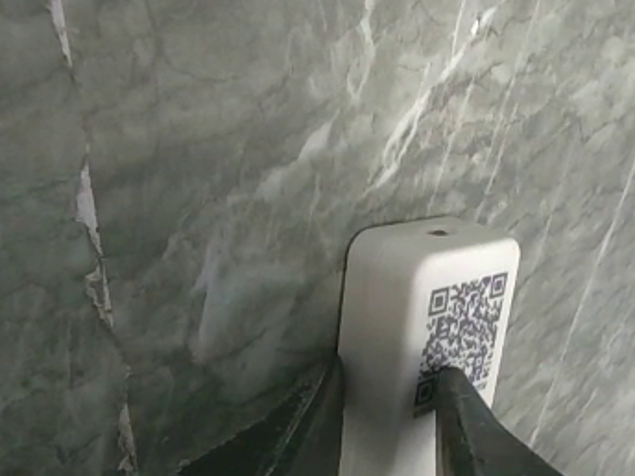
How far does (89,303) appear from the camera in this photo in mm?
112

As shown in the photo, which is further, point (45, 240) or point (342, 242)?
point (342, 242)

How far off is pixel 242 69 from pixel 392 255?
4.5 centimetres

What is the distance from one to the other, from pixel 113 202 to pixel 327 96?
0.042 m

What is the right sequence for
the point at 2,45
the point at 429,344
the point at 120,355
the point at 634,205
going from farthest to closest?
the point at 634,205, the point at 429,344, the point at 120,355, the point at 2,45

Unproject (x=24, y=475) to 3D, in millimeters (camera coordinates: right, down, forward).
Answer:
(-44, 36, 114)

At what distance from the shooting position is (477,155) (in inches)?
6.43

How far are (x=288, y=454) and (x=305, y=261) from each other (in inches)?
1.95

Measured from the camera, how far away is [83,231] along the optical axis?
0.108 metres

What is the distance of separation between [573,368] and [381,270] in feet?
0.424

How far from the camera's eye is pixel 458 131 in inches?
6.15

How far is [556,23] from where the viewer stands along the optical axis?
0.167m

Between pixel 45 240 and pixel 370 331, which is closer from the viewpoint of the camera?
pixel 45 240

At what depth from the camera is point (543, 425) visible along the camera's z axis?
0.773 feet

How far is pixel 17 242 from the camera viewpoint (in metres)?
0.103

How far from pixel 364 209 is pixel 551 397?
12.6cm

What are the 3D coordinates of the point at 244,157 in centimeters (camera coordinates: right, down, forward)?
(-1.1, -1.3, 12.2)

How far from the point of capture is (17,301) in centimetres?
10.5

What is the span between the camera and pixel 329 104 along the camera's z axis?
0.130m

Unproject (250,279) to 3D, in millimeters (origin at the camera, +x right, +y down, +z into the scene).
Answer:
(-12, 8, 131)

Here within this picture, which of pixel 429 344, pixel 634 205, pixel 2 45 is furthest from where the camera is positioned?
pixel 634 205

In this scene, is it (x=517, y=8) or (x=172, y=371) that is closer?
(x=172, y=371)

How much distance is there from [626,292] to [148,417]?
0.186 meters
